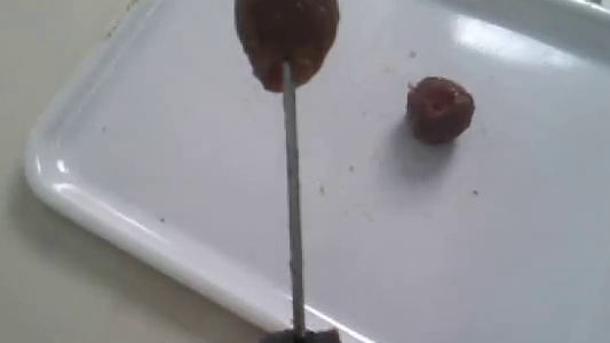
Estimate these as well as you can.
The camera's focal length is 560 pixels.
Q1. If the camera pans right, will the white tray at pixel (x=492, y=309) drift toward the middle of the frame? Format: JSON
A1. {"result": "yes"}

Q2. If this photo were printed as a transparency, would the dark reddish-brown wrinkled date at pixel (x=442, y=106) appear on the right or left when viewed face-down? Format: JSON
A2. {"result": "left"}

